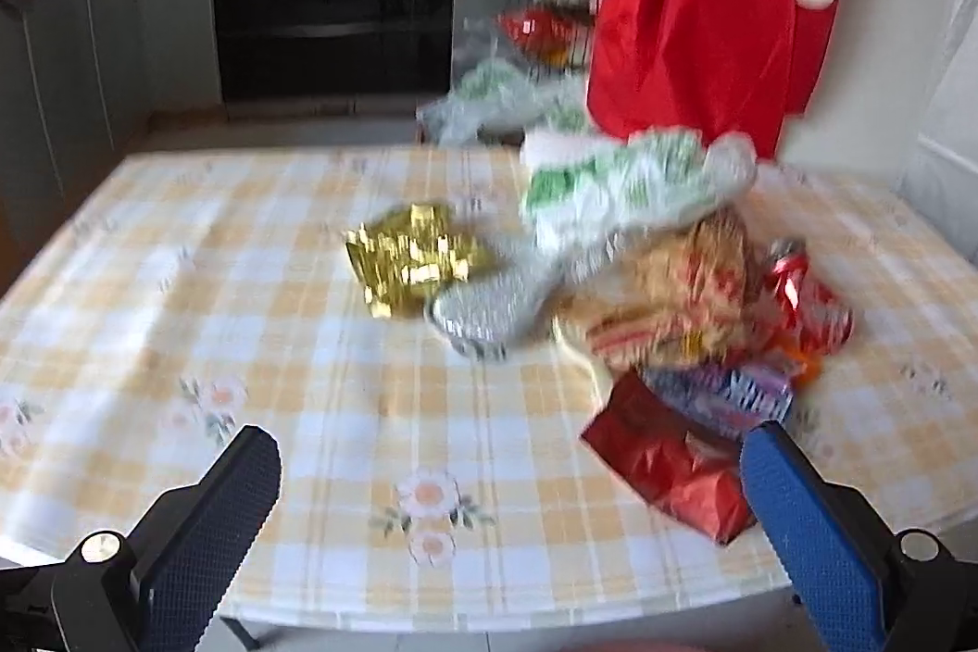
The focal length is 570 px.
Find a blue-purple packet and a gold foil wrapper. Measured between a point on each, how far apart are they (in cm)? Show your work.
Blue-purple packet: pixel (723, 390), depth ≈ 39.6 cm
Gold foil wrapper: pixel (413, 256), depth ≈ 50.9 cm
Gap in the image plane ≈ 26.5 cm
Depth gap = 50.9 − 39.6 = 11.3 cm
Straight-line distance = √(gap in the image plane² + depth gap²) = √(26.5² + 11.3²) = 28.8 cm
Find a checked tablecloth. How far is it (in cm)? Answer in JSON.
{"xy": [251, 316], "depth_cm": 45.5}
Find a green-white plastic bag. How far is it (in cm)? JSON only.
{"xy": [631, 186], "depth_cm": 42.8}
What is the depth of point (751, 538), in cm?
31.9
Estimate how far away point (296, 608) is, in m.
0.265
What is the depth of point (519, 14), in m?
1.580
